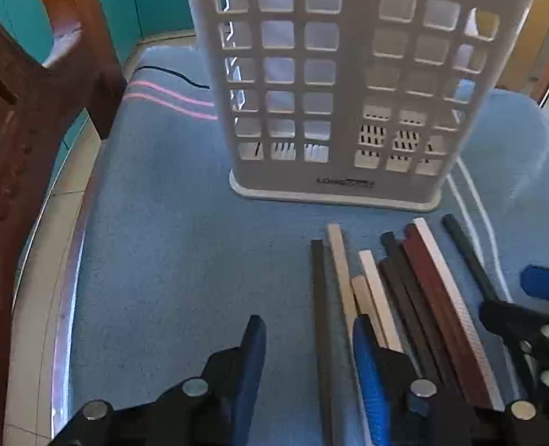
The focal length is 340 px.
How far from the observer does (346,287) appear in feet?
0.524

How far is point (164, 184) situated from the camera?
18.9cm

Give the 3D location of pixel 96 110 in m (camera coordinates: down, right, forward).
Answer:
(-0.077, -0.121, 0.197)

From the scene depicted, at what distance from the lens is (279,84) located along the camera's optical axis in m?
0.131

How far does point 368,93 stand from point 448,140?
0.048 meters

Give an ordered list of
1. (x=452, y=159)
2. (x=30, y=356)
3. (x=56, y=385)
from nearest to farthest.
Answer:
(x=56, y=385) < (x=452, y=159) < (x=30, y=356)

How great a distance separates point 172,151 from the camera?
0.200 meters

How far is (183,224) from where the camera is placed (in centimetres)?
18.0

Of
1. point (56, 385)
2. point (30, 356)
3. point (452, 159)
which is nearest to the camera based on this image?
point (56, 385)

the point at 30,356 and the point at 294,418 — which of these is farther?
the point at 30,356

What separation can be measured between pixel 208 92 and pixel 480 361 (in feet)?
0.799

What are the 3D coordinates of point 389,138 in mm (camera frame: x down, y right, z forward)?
(-40, 53, 149)

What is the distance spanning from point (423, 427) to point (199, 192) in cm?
16.5

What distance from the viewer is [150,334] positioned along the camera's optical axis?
146 mm

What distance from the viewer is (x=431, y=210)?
182 mm

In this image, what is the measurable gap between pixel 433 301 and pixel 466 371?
1.55 inches

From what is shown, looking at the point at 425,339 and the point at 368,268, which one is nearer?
the point at 425,339

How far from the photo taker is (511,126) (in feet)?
0.692

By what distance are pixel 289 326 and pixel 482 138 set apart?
0.194 meters

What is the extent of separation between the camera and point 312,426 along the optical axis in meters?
0.123

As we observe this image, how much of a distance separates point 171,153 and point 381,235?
133 millimetres

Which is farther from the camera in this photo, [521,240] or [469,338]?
[521,240]

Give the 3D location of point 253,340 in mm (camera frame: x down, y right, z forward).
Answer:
(36, -7, 101)
